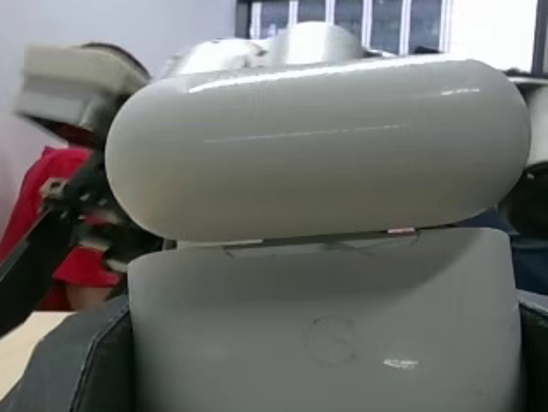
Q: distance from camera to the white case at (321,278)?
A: 0.085 m
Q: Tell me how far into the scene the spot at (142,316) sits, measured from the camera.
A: 0.090 m
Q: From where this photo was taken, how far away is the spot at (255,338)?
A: 0.084 m
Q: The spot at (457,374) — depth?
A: 0.082 m
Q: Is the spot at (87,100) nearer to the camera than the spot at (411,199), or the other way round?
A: The spot at (411,199)
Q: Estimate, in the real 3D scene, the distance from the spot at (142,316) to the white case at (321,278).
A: 0.025 m
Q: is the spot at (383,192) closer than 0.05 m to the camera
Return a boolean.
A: False
